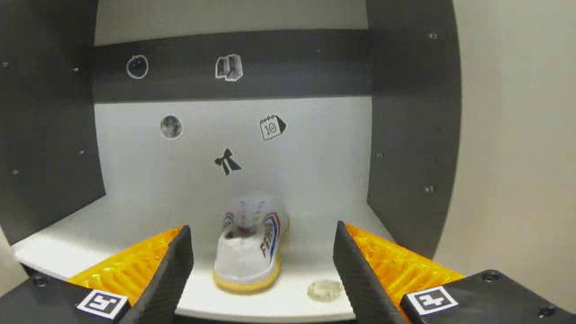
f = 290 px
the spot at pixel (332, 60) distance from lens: 41 cm.
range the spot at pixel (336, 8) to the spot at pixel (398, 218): 37 cm.
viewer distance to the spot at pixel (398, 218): 34 cm.
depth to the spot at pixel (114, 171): 46 cm.
